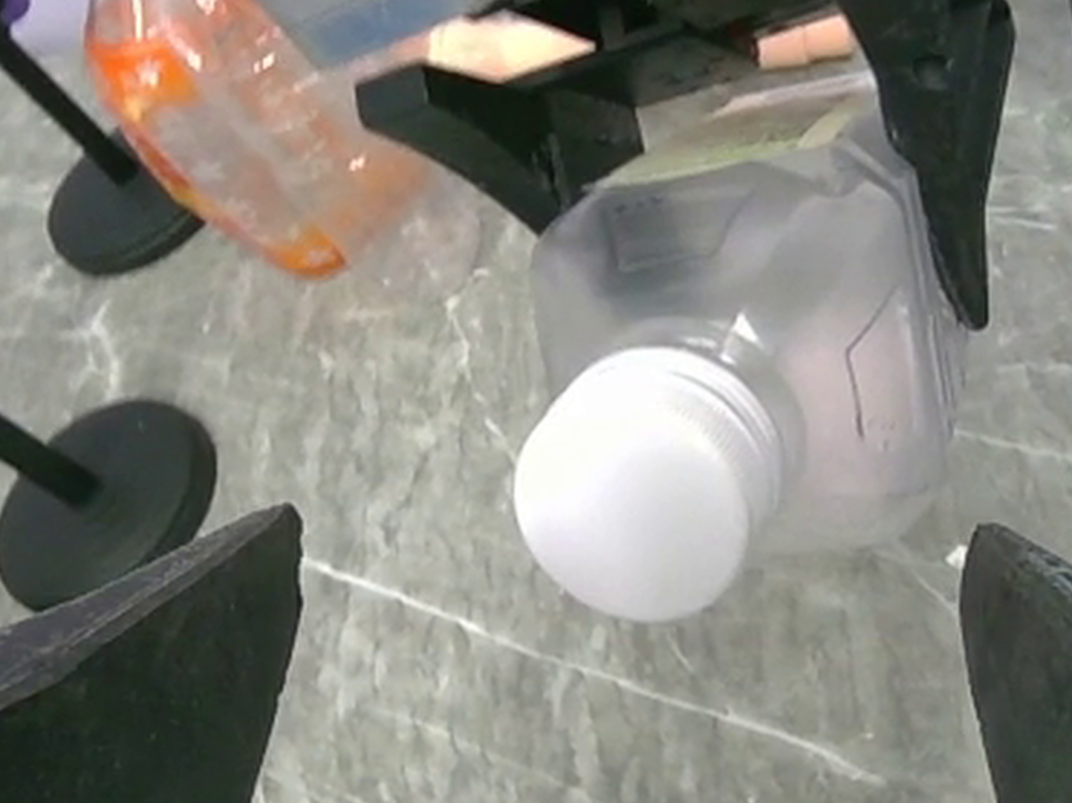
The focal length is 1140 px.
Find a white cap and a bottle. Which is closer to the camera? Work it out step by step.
White cap: pixel (651, 466), depth: about 17.0 cm
Bottle: pixel (746, 322), depth: about 19.1 cm
Compare the depths: 17.0 < 19.1
Closer: white cap
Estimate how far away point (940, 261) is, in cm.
26.4
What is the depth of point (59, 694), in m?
0.091
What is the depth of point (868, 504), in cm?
20.9
